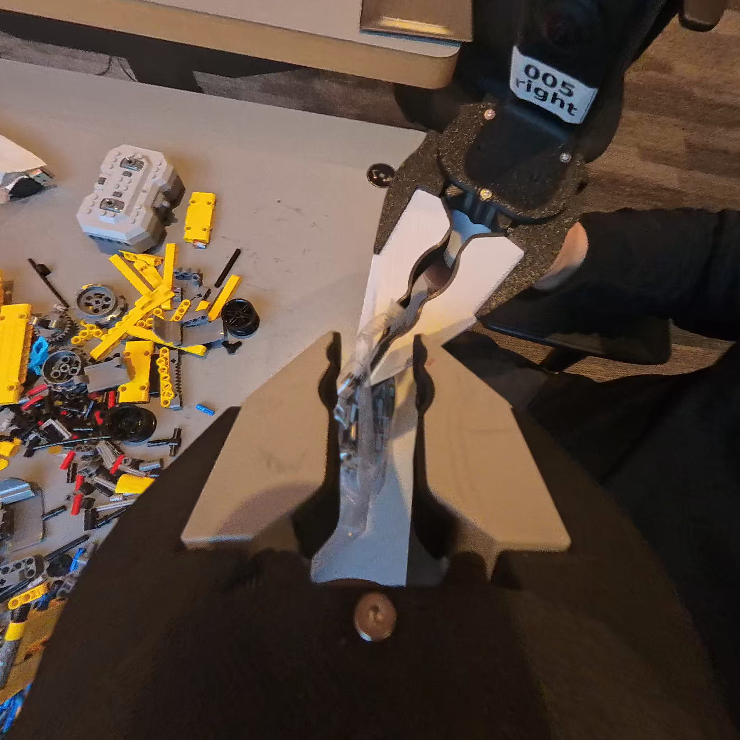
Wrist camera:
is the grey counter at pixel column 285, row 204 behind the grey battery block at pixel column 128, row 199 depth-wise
yes

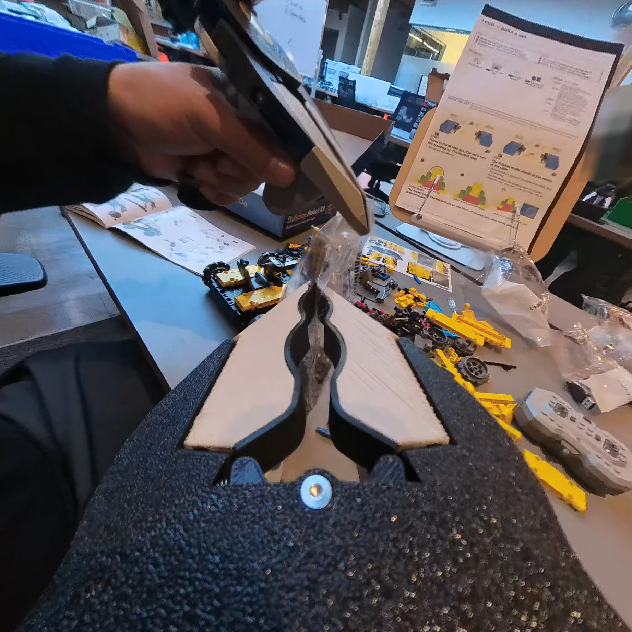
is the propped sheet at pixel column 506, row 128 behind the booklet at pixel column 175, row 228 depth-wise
yes

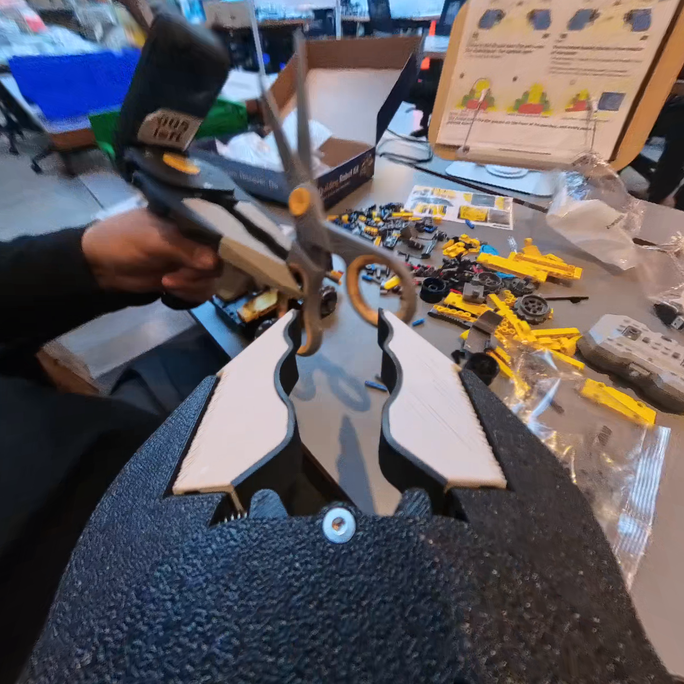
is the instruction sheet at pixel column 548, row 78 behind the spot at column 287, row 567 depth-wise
yes

